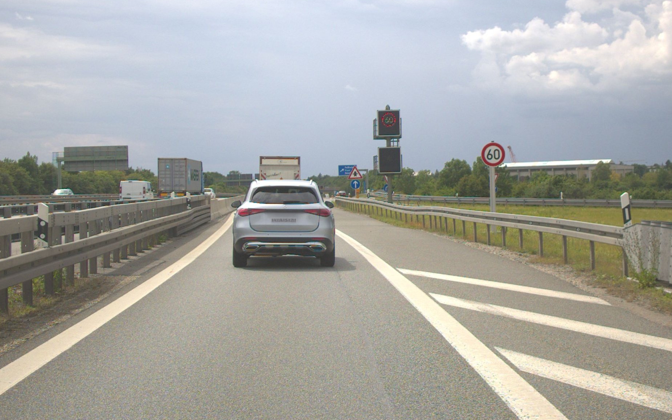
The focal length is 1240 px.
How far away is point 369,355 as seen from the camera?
11290 mm

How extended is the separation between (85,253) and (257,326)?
4.17 metres

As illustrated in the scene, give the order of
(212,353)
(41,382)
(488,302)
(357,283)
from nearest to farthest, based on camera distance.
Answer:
(41,382) < (212,353) < (488,302) < (357,283)

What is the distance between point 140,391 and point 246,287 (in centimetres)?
976

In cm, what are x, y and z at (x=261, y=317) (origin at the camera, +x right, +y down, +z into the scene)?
(-88, 126, 1466)

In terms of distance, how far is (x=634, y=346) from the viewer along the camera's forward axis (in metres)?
12.1

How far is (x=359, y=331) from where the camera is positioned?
13.2 metres

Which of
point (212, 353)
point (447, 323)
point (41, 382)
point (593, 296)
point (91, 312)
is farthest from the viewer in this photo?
point (593, 296)

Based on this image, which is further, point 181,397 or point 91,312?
point 91,312

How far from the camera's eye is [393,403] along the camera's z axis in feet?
28.8

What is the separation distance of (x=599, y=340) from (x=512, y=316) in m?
2.38

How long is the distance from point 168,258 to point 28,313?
11.7 metres

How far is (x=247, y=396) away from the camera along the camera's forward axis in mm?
9092

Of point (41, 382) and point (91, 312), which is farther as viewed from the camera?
point (91, 312)

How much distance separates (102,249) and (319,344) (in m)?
7.71

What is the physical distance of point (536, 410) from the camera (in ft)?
27.8

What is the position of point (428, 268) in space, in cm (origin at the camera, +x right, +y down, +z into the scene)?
(174, 110, 2341)

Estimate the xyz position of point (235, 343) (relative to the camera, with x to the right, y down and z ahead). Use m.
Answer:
(-0.98, 1.30, 12.12)

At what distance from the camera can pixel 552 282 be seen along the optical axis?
19818 mm

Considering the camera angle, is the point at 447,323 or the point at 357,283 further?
the point at 357,283

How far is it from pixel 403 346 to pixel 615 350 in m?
1.98

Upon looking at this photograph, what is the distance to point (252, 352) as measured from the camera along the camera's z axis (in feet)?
37.6

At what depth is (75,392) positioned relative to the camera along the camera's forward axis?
9.31 m
